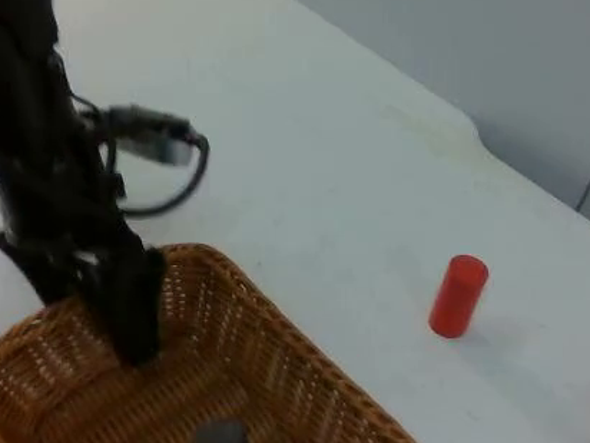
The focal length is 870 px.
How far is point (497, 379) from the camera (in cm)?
63.6
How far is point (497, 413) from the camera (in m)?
0.613
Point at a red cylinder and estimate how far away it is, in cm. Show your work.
Pixel: (467, 273)
Edges: (439, 289), (475, 303)
Span in the image = sqrt((475 - 439)^2 + (303 - 289)^2) = 39 px
Real span: about 2.7 cm
Depth = focal length * real span / span in the image = 870 * 2.7 / 39 = 60.2 cm
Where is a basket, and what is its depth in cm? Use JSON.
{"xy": [82, 435], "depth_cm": 54.0}
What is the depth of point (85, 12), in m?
0.914
